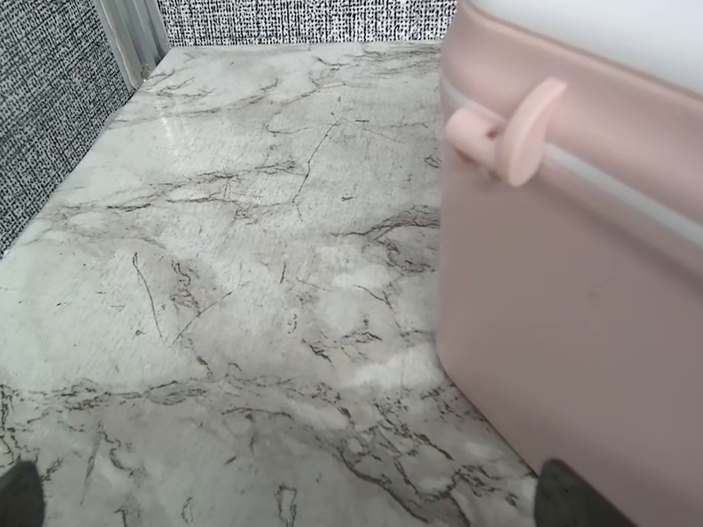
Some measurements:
How much distance separates the camera from the point at (43, 122)? I need it in metres. Round it. Answer in a sentence. The estimated depth of the point at (43, 122) from the camera is 0.37 m.
If I'm looking through this camera, how far away is the point at (424, 279)? I need it in metres. Round it. Answer in a sentence. The point at (424, 279) lies at roughly 0.25 m from the camera.
is the camera less than 0.12 m away from the point at (132, 398)
Reply YES or NO. NO
Depth estimate for the point at (510, 6), please. I need it in metres. Round it. Answer in a sentence. From the lens, the point at (510, 6) is about 0.10 m away.
Camera-to-point at (160, 91) range? I need it in metres. Round it. Answer in a sentence. The picture puts the point at (160, 91) at a depth of 0.38 m.
